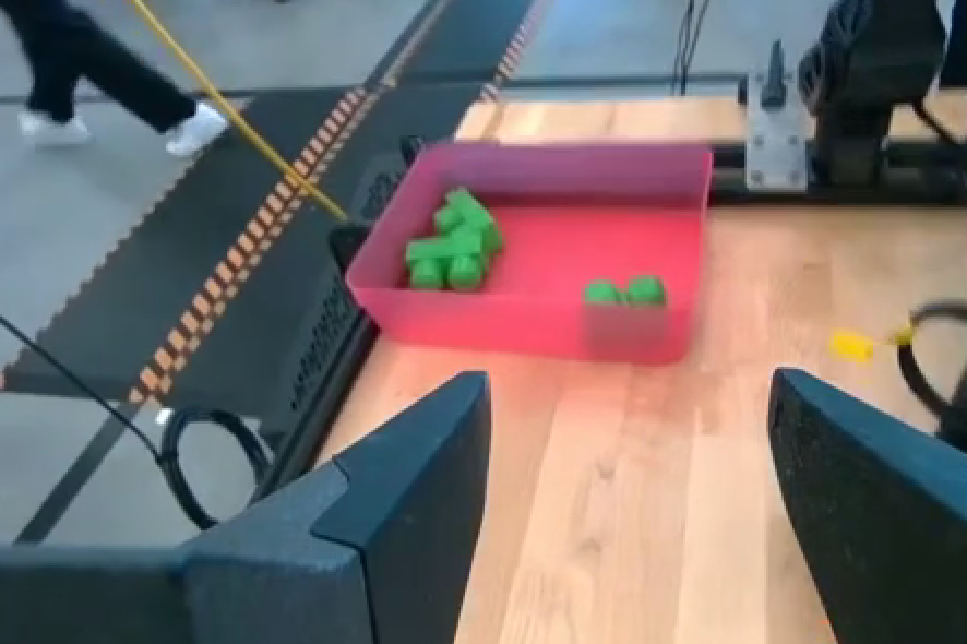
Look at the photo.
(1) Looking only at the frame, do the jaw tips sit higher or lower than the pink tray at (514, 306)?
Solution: Lower
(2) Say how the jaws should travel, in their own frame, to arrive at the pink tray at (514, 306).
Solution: Left 0.046 m, down 0.119 m, forward 0.353 m
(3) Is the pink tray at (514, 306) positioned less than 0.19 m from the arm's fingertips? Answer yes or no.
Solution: No
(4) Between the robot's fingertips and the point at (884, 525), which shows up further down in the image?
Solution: The point at (884, 525)
